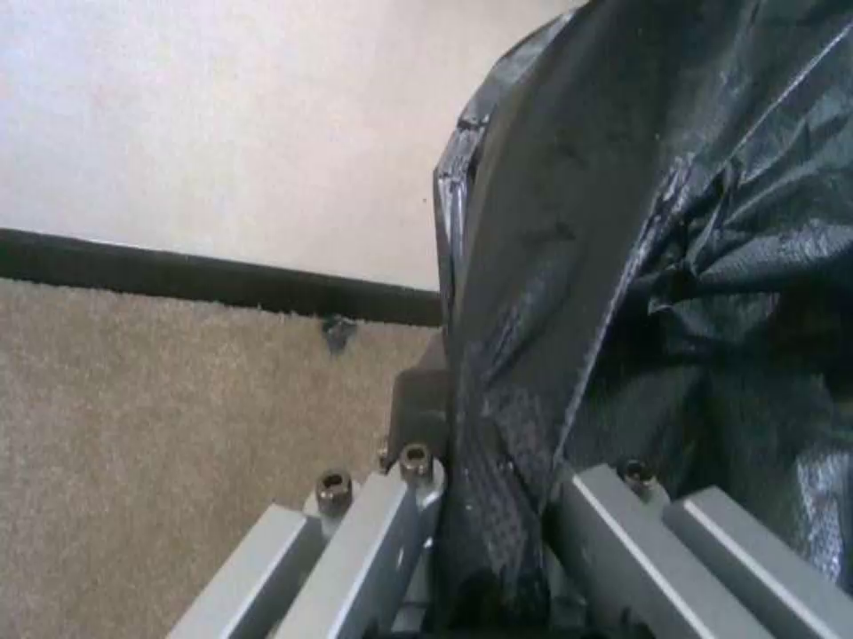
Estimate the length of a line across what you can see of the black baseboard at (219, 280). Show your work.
Actual span ≈ 4.8 cm
Opposite edges: (216, 301), (222, 260)
Apparent span = √((222 - 216)² + (301 - 260)²) = 41 px
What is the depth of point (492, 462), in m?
0.10
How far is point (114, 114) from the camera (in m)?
0.35
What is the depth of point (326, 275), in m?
0.53
